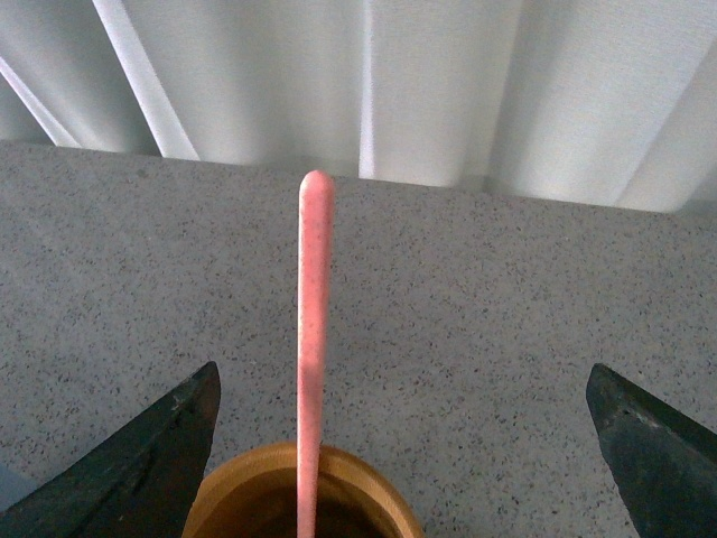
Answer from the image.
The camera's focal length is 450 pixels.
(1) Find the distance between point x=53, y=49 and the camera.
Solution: The camera is 36.4 centimeters from point x=53, y=49.
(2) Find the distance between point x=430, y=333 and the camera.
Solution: The camera is 30.8 centimeters from point x=430, y=333.
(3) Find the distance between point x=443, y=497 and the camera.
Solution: The camera is 24.7 centimeters from point x=443, y=497.
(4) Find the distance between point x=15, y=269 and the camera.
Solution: The camera is 36.0 centimeters from point x=15, y=269.
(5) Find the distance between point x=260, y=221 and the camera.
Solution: The camera is 37.8 centimeters from point x=260, y=221.
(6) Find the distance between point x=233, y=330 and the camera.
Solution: The camera is 31.6 centimeters from point x=233, y=330.
